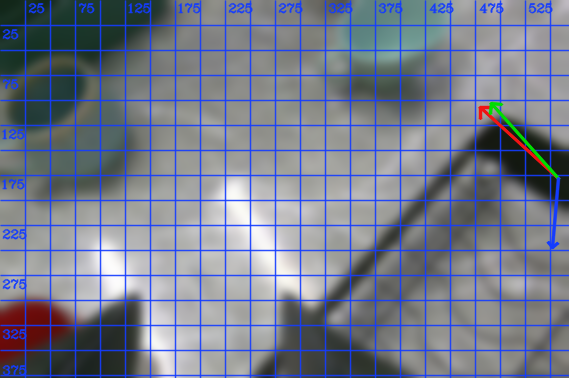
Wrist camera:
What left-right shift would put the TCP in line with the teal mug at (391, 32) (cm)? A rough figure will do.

right 16 centimetres

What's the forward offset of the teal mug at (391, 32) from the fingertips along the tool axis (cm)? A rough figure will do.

approx. 35 centimetres

